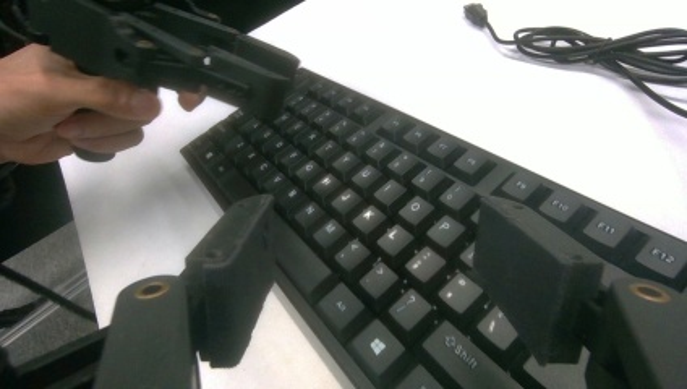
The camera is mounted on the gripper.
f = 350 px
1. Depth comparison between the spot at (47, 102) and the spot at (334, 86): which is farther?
the spot at (334, 86)
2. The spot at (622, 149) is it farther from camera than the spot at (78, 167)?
no
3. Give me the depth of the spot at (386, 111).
9.3 in
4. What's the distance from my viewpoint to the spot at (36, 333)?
40.8 in
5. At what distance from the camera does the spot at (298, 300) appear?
6.5 in
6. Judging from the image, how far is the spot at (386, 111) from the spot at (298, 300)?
5.4 in
